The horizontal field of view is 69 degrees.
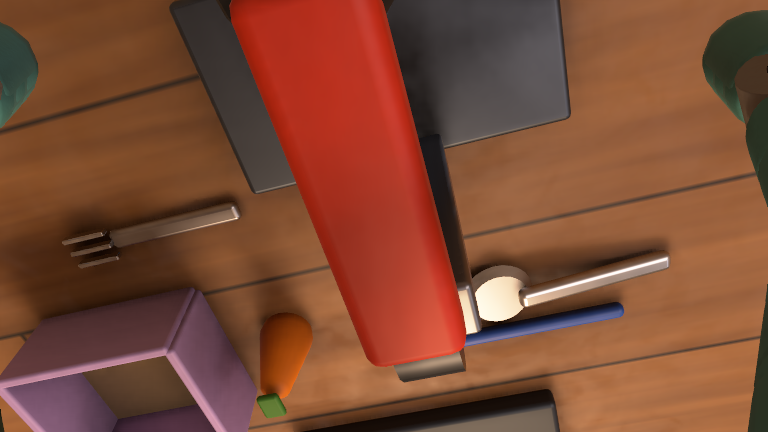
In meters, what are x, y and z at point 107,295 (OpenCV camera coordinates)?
(-0.162, 0.047, 0.326)

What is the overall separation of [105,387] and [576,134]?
32.6 centimetres

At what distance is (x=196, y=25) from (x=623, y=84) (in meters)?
0.19

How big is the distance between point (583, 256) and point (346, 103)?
9.37 inches

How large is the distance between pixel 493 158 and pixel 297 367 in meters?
0.16

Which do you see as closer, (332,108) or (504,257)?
(332,108)

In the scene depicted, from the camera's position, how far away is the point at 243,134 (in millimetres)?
246

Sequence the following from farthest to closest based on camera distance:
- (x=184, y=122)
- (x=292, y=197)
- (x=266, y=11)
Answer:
(x=292, y=197), (x=184, y=122), (x=266, y=11)

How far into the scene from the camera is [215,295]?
32.6cm

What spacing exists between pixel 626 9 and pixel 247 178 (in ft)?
0.60

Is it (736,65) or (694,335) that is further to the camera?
(694,335)

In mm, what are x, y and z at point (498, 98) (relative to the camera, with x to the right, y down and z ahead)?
(49, -50, 237)

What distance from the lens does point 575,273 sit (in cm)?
31.6

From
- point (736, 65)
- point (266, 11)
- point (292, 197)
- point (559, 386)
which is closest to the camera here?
point (266, 11)

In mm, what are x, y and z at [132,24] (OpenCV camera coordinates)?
(-111, -84, 244)

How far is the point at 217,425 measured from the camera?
1.019ft

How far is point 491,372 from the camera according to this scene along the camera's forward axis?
0.36 metres

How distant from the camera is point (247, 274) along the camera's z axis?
0.32 meters

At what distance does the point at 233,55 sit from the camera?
0.23 m

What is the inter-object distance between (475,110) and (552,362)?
7.56 inches

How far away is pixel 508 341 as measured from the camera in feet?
1.13

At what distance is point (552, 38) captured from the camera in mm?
223

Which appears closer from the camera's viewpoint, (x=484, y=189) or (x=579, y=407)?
(x=484, y=189)
